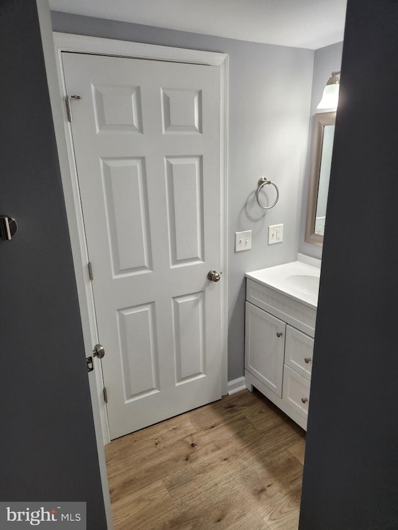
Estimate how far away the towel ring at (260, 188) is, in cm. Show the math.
Opposite edges: (265, 177), (265, 210)
True size ≈ 20.3 cm
Size in the image = 210 − 177 = 33 px
Focal length ≈ 340 px
Distance from the camera = focal length × true size / size in the image = 340 × 20.3 / 33 = 209.2 cm
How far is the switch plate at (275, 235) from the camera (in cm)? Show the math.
Opposite edges: (275, 224), (275, 243)
True size ≈ 12.9 cm
Size in the image = 243 − 224 = 19 px
Distance from the camera = focal length × true size / size in the image = 340 × 12.9 / 19 = 230.8 cm
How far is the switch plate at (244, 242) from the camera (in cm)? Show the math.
Opposite edges: (243, 231), (243, 251)
True size ≈ 12.9 cm
Size in the image = 251 − 231 = 20 px
Distance from the camera = focal length × true size / size in the image = 340 × 12.9 / 20 = 219.3 cm
